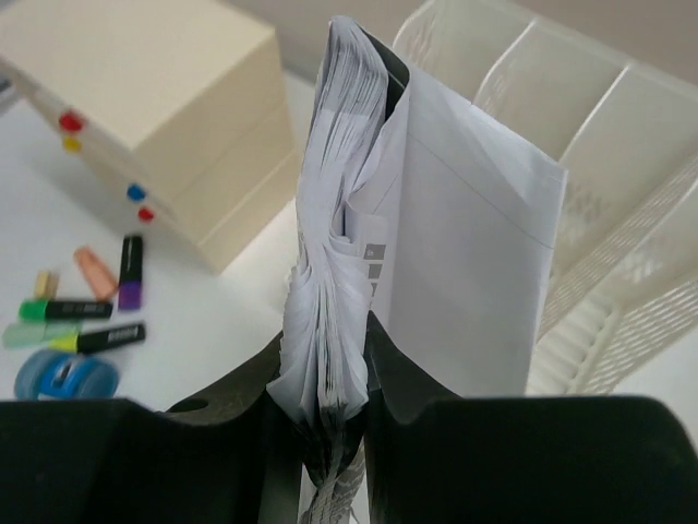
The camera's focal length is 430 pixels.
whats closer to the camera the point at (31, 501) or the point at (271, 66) point at (31, 501)
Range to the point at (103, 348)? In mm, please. 496
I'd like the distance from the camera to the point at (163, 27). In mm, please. 389
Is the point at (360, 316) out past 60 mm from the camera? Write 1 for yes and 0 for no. 1
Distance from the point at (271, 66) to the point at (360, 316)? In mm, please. 367
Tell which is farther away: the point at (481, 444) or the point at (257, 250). point at (257, 250)
